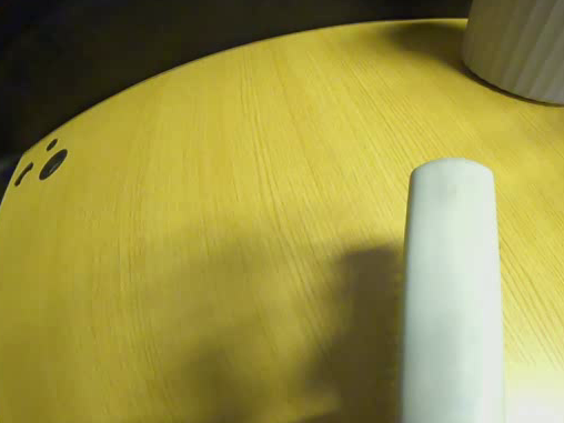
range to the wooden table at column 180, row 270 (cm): 21.3
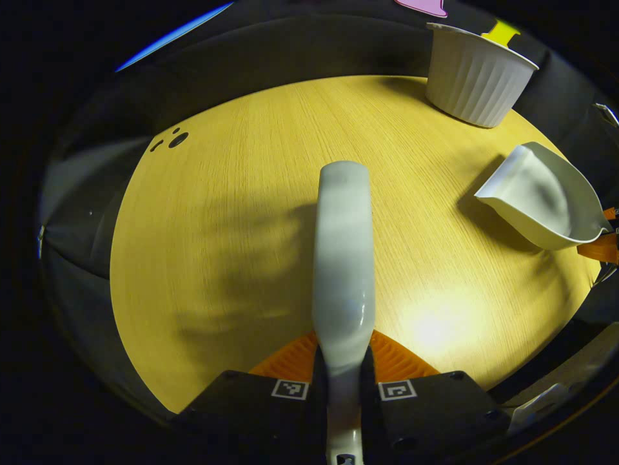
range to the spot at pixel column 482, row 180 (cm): 17.3
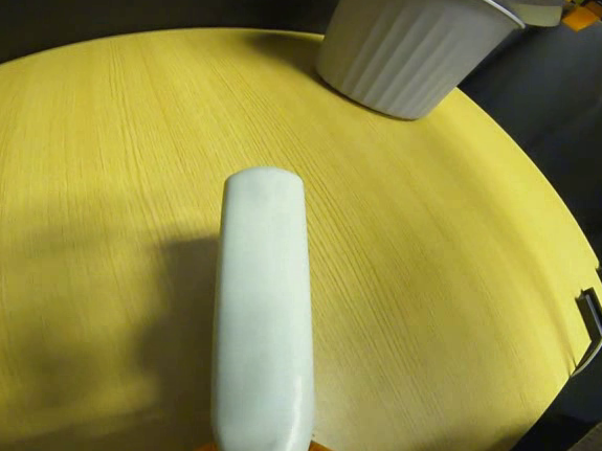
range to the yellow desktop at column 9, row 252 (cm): 13.0
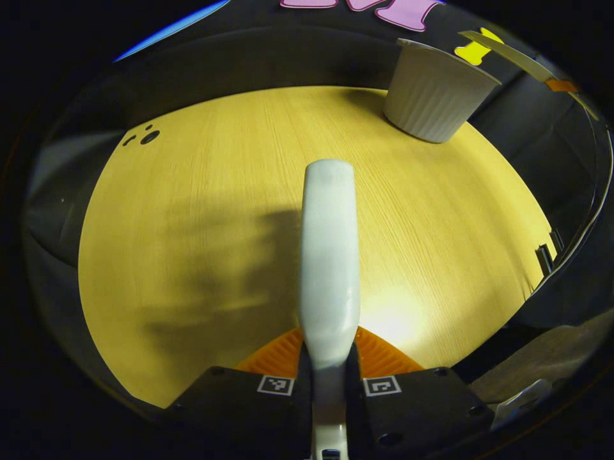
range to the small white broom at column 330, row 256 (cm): 9.9
